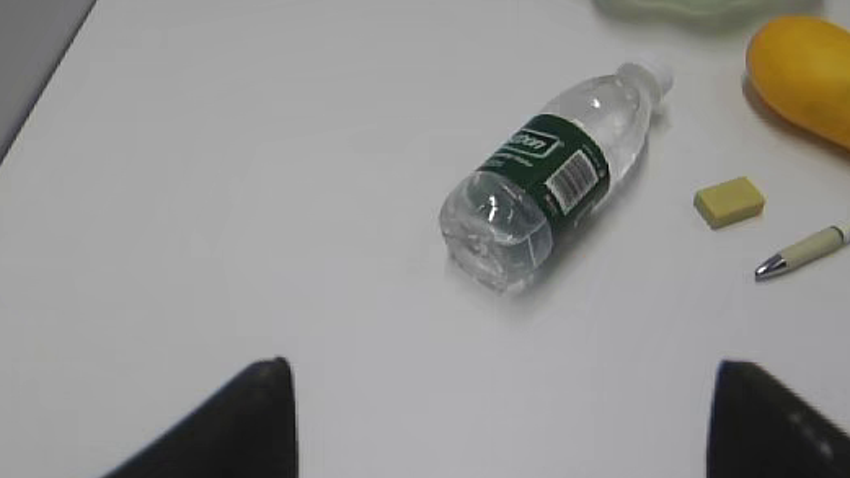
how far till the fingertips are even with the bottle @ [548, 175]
around 275 millimeters
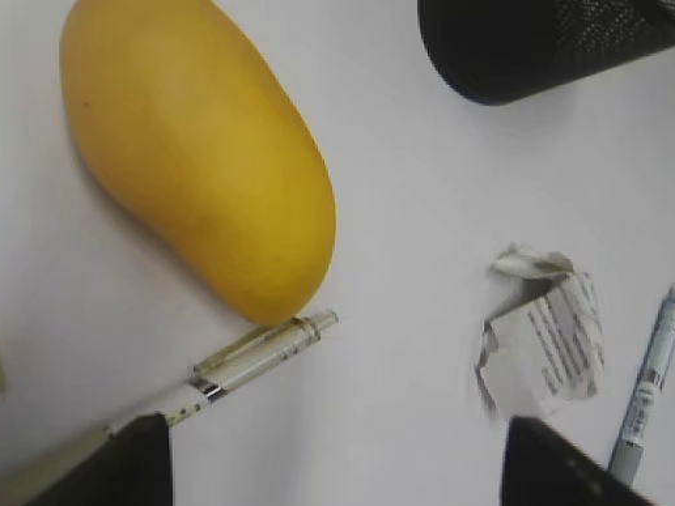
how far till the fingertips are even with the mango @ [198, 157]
around 84 millimeters
